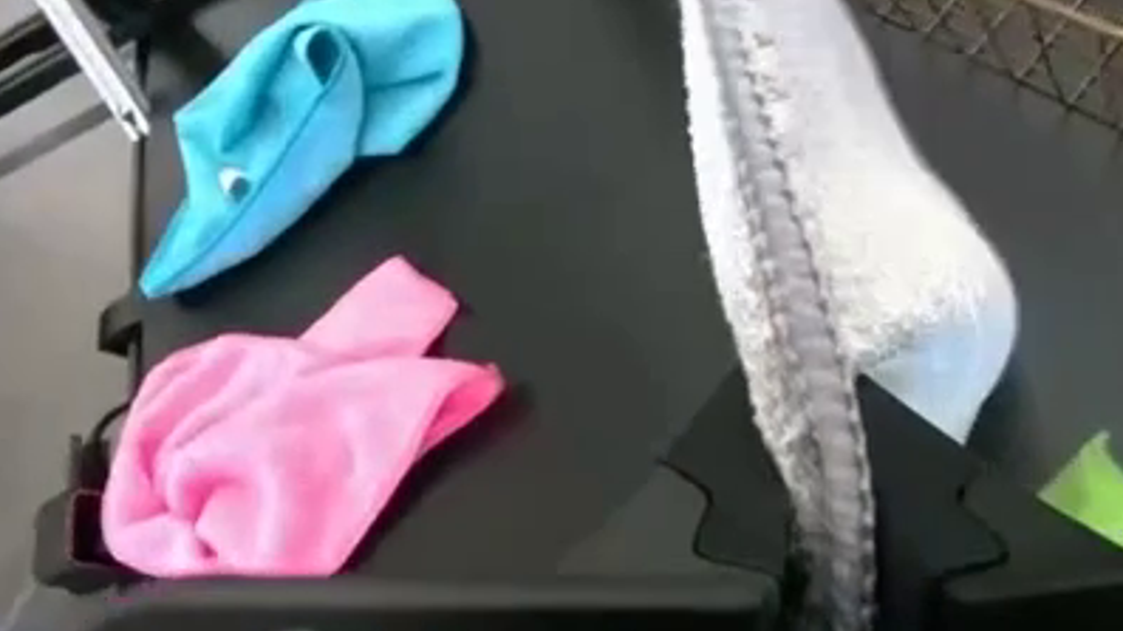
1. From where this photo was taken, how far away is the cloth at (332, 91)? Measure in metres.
About 0.558 m from the camera.
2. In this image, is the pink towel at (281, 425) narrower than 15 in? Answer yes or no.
yes
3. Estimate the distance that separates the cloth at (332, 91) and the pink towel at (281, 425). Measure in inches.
roughly 8.0 in
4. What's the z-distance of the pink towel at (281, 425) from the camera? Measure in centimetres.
48.1 cm.
